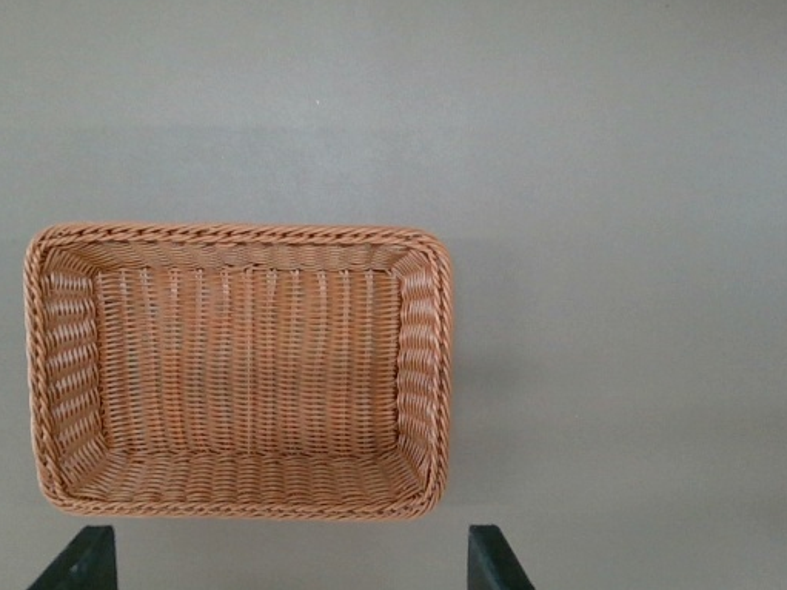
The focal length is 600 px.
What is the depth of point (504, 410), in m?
0.546
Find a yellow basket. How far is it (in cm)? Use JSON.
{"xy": [225, 368], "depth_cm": 53.7}
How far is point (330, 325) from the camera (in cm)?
53.2
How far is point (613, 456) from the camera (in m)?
0.550
